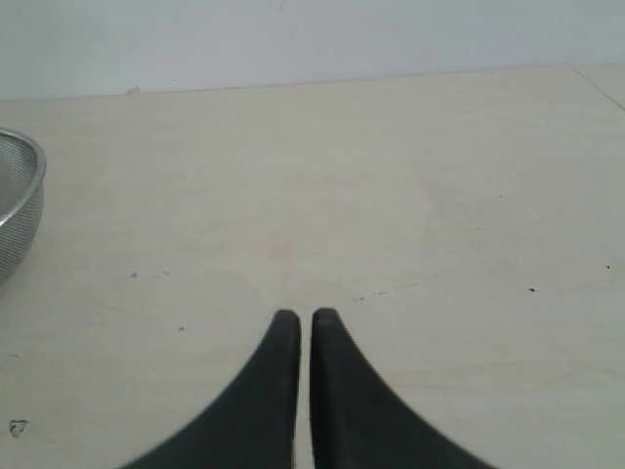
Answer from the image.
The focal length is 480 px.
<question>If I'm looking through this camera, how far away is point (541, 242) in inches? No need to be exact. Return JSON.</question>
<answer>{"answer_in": 15}</answer>
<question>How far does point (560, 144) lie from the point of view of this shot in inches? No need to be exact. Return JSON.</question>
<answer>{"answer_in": 20}</answer>
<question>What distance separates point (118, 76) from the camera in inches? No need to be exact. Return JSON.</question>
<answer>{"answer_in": 26}</answer>
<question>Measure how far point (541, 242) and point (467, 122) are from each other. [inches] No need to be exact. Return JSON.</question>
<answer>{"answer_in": 9}</answer>
